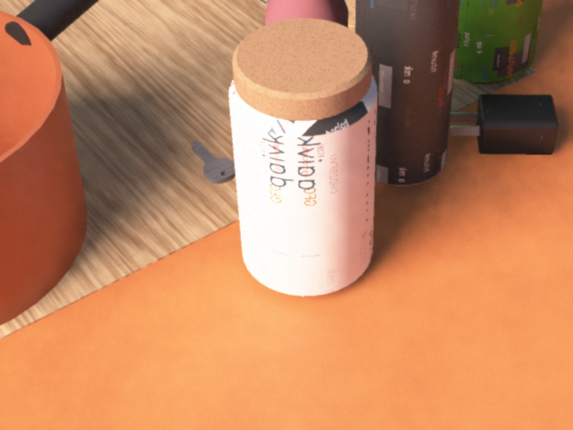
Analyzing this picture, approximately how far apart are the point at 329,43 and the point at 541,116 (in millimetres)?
176

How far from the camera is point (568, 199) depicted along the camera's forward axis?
0.592 m

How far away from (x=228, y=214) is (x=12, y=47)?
14.8cm

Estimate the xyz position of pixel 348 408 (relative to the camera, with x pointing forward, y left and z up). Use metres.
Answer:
(0.493, -0.029, -0.089)

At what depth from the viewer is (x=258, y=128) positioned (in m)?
0.473

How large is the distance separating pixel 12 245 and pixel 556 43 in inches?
15.12

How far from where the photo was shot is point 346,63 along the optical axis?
18.62 inches

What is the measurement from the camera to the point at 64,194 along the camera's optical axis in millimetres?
540

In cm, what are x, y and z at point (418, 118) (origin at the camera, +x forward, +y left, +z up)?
(56.5, -7.0, 5.1)

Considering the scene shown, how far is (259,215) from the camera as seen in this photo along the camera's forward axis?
1.678 ft

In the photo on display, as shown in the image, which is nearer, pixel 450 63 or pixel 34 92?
pixel 450 63

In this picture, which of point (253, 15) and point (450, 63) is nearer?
point (450, 63)

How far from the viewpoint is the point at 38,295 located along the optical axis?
1.789 feet

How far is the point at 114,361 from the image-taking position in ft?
1.700

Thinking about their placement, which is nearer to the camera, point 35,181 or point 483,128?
point 35,181

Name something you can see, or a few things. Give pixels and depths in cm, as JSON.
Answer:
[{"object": "key", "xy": [214, 166], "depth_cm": 61.6}, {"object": "jar", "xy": [304, 154], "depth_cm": 47.5}]

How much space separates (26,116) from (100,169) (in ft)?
0.170

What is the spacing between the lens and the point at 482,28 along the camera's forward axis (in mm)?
636
